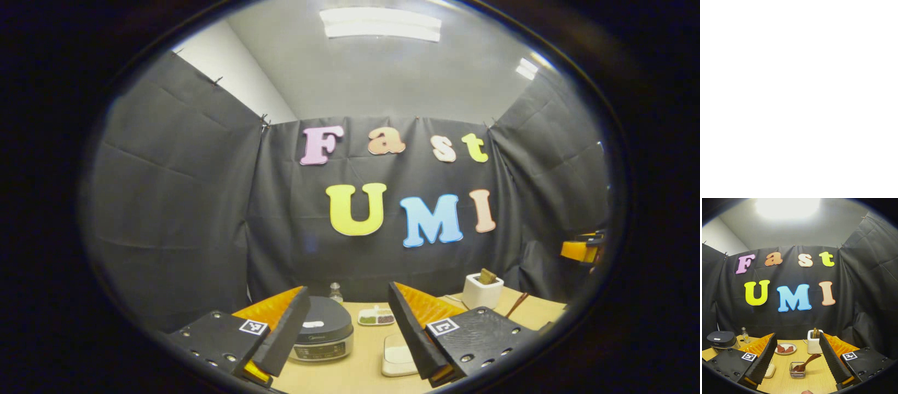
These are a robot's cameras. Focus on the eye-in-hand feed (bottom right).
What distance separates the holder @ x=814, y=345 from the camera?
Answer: 49.8 centimeters
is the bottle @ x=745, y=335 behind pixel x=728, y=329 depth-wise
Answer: no
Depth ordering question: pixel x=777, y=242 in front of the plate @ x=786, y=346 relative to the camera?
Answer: no
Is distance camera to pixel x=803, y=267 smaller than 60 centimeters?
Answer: no
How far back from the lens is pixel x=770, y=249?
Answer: 108.2 centimeters
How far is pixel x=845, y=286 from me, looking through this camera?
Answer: 96.0 centimeters
